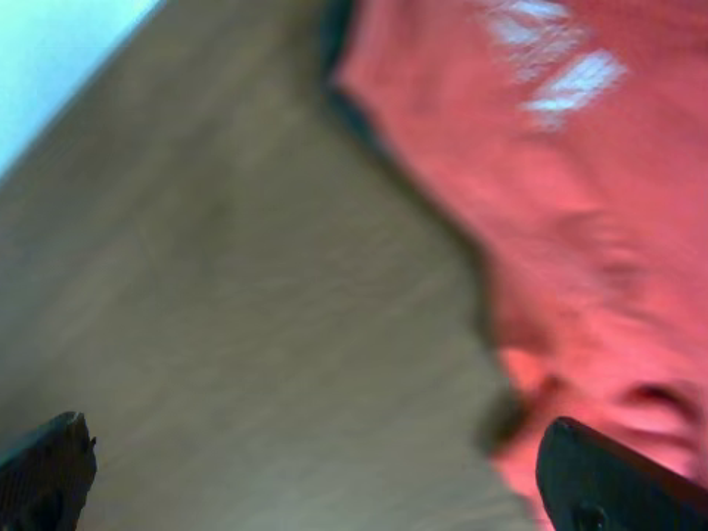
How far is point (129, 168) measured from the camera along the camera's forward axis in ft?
1.134

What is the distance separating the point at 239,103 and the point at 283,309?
14.6 cm

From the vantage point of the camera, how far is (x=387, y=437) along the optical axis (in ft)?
0.999

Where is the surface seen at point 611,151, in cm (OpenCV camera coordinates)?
(13.2, -5.9, 25.6)

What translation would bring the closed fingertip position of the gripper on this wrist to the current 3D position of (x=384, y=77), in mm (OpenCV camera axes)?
(23, -132, 154)

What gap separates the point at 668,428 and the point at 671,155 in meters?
0.137

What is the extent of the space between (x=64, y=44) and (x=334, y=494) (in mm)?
367

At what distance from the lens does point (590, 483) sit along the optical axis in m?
0.082

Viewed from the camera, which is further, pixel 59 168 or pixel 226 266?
pixel 59 168

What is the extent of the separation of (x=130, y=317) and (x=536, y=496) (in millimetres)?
290

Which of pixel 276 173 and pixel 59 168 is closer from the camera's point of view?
pixel 276 173

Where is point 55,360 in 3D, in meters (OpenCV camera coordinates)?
(-0.235, 0.075, 0.357)

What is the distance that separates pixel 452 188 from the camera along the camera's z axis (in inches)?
9.86

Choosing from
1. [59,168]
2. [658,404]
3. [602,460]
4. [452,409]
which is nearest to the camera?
[602,460]

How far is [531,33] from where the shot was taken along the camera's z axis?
26.1 centimetres

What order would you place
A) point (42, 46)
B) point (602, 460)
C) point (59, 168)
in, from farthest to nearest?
point (59, 168), point (42, 46), point (602, 460)

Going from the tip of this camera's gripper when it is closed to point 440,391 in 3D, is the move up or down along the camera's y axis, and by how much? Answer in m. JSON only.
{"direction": "down", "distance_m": 0.043}

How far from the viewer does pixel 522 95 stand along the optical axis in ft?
0.833

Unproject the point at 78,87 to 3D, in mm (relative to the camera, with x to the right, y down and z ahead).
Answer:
(-217, -140, 358)

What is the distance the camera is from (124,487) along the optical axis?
343 mm

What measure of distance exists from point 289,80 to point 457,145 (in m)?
0.135

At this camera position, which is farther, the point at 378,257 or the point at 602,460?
the point at 378,257

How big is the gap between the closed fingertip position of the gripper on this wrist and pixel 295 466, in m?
0.245

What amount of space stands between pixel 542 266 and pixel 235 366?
0.673ft

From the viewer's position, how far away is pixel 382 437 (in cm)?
30.5

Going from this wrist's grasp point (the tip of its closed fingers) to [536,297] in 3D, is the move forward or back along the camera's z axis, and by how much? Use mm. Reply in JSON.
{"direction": "forward", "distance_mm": 156}

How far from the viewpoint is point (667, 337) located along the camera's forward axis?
0.241m
